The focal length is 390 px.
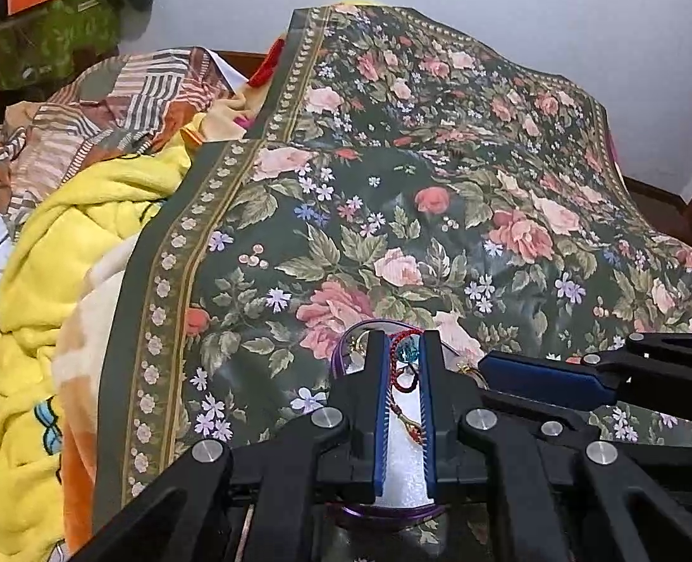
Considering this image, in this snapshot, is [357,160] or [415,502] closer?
[415,502]

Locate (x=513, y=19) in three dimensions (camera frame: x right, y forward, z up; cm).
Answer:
(62.8, 116.9, 102.6)

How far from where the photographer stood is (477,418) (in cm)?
7.8

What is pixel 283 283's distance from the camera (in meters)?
0.237

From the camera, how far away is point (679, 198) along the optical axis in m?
1.724

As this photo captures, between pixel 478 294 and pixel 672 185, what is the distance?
7.916ft

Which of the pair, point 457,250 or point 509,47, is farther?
point 509,47

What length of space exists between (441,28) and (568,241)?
66.1cm

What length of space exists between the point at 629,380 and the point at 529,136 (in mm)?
629

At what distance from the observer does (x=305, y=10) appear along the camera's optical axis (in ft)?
1.824

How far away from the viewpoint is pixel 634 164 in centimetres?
162.4

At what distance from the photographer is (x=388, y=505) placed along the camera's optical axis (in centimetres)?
13.7

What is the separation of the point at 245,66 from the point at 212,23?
70.2 centimetres

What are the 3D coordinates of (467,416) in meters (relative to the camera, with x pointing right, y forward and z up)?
(0.026, 0.079, -0.030)

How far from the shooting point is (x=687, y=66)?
1121mm

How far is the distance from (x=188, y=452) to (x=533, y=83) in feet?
2.861

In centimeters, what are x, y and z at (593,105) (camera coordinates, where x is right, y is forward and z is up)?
(57.9, 72.0, 41.5)

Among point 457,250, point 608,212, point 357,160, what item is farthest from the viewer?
point 608,212

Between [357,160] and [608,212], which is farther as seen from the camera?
[608,212]

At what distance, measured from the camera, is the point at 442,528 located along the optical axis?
0.500ft

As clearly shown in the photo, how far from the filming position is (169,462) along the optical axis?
7.43 inches

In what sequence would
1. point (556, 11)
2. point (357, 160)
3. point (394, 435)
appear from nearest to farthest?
point (394, 435)
point (357, 160)
point (556, 11)

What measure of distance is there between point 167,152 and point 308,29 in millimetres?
330
